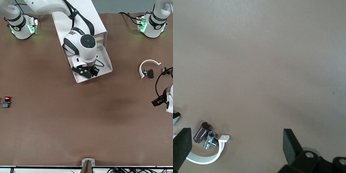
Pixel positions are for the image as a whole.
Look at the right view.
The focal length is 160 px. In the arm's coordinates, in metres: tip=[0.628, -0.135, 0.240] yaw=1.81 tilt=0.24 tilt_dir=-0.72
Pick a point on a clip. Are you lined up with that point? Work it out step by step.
Clip: pixel (206, 160)
Spot straight below the gripper: (261, 81)
Error right in the image ≈ -0.170 m
Error up in the image ≈ -0.259 m
Image right, in the arm's axes = (cos(yaw), sin(yaw)) = (cos(1.81), sin(1.81)) = (-0.237, 0.972)
Image up, in the arm's axes = (-sin(yaw), cos(yaw)) = (-0.972, -0.237)
Move = error right · image right + error up · image up = -0.170 · (-0.237, 0.972) + (-0.259) · (-0.972, -0.237) = (0.292, -0.104) m
Goal = tip + move = (0.628, -0.135) + (0.292, -0.104) = (0.920, -0.239) m
Distance to move = √(0.292² + (-0.104)²) = 0.310 m
Lined up (within 0.02 m)? 0.310 ≥ 0.02, so no
